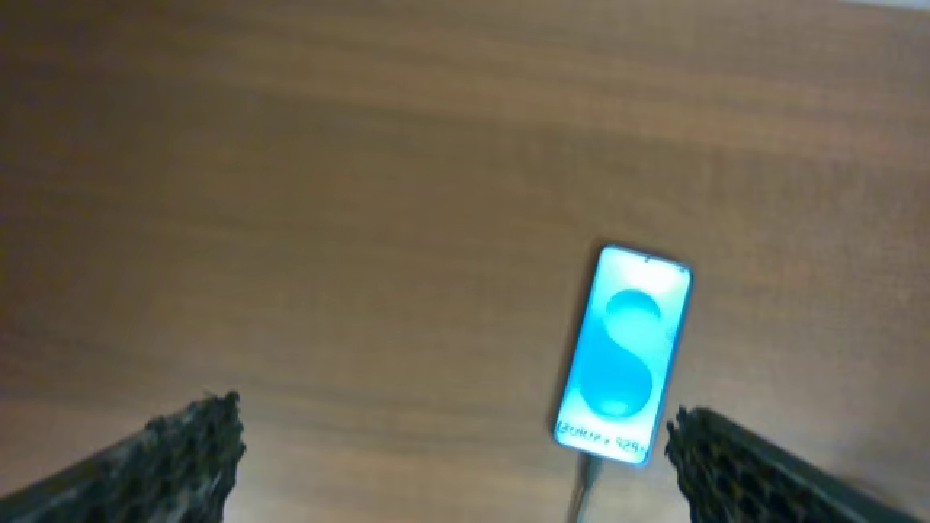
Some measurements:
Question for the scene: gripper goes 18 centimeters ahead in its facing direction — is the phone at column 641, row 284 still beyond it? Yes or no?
yes
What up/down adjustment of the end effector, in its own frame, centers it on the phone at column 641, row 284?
Go 10.0 centimeters down.
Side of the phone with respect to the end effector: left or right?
Looks like right.
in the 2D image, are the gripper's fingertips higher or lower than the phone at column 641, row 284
In the 2D image, the gripper's fingertips appear lower than the phone at column 641, row 284.
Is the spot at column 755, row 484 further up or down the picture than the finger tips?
The spot at column 755, row 484 is further down in the picture.
